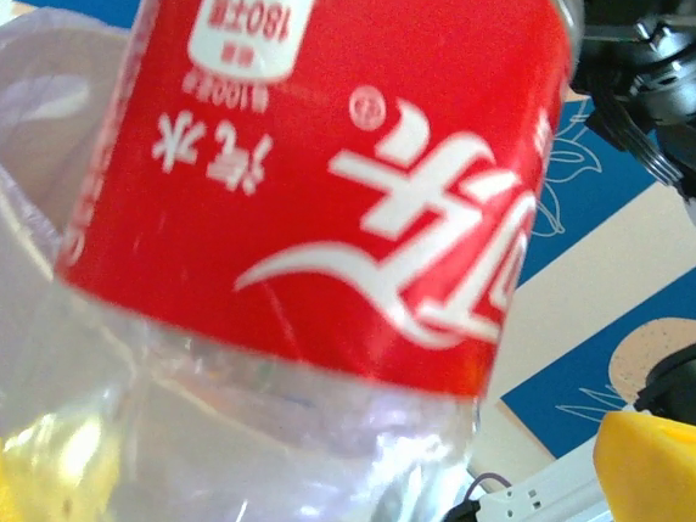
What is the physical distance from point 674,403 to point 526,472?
47.3 cm

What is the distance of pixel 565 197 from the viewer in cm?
67.0

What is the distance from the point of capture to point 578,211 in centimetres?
66.8

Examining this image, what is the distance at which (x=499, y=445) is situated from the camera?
78.9 centimetres

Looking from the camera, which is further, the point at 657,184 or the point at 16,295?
the point at 657,184

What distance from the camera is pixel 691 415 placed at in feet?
1.167

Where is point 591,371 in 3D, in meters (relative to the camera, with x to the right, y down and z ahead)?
(0.365, 0.166, 0.713)

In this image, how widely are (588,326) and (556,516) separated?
354 millimetres

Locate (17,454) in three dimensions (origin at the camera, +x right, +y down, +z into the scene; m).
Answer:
(-0.052, 0.030, 0.074)

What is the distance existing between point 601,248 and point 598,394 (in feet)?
0.739

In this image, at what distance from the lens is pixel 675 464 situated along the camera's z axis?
0.236ft

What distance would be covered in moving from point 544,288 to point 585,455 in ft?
1.075

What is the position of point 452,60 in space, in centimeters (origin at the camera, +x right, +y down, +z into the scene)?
(1.4, -2.6, 6.2)

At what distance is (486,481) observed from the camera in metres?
0.806

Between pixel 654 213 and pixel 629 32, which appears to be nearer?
pixel 629 32

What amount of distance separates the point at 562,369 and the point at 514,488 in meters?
0.324

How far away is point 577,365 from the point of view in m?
0.717

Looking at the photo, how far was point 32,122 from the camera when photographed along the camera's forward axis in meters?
0.240

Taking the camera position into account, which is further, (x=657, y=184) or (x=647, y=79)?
(x=657, y=184)

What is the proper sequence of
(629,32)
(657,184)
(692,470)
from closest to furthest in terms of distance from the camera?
(692,470)
(629,32)
(657,184)

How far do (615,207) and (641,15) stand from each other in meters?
0.614

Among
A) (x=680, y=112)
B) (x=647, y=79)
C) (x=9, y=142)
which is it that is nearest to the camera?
(x=647, y=79)

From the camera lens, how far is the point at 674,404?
377mm
